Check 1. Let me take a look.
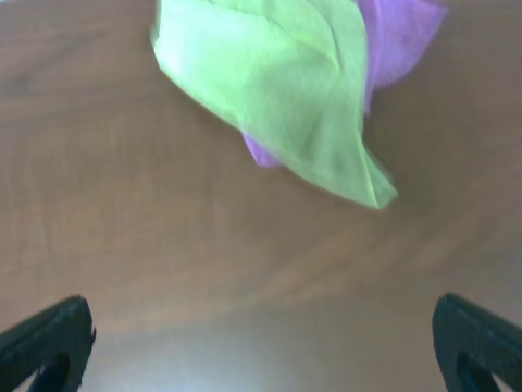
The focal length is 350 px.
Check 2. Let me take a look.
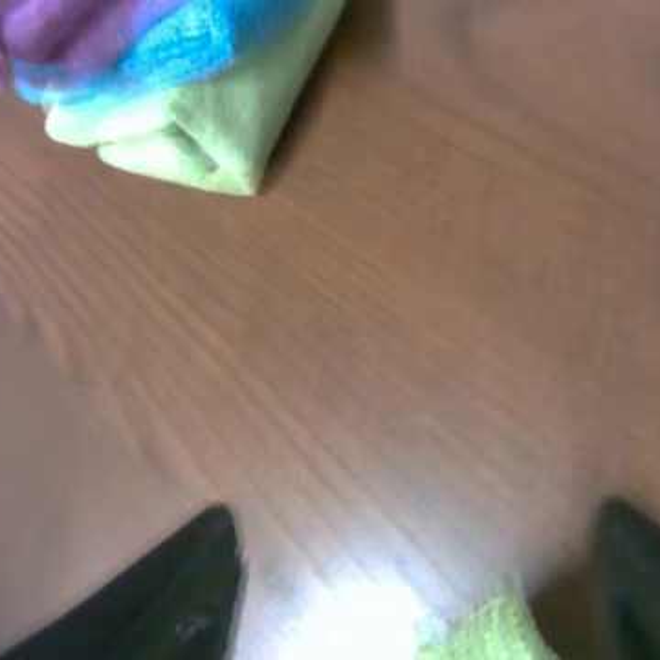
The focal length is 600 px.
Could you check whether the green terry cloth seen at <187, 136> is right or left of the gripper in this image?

left

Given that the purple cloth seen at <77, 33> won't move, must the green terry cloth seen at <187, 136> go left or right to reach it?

left

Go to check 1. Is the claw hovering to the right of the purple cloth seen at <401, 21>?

No

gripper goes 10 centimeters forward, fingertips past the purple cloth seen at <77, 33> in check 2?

No

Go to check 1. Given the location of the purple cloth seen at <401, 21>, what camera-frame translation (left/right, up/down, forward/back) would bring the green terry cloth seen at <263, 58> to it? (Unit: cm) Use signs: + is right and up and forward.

(12.1, 4.7, 3.5)

